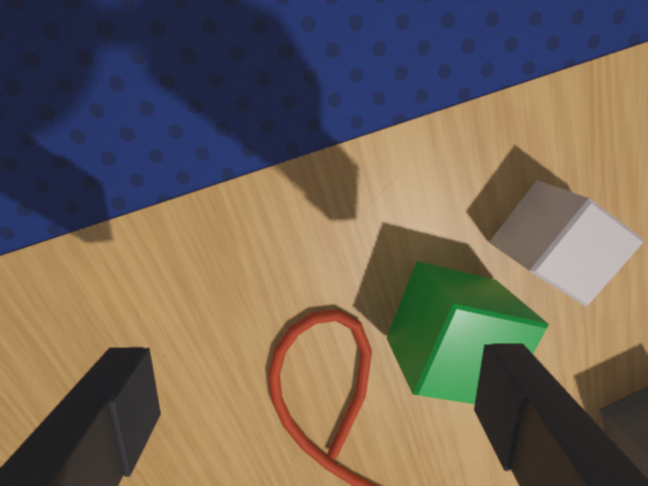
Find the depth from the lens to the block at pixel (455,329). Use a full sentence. The block at pixel (455,329) appears at a camera distance of 14.7 cm.
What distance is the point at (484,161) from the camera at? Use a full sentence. The range from the camera to the point at (484,161) is 17.0 cm.
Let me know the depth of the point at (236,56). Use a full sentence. Seen from the camera, the point at (236,56) lies at a depth of 14.5 cm.
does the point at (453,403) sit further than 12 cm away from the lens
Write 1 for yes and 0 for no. 1
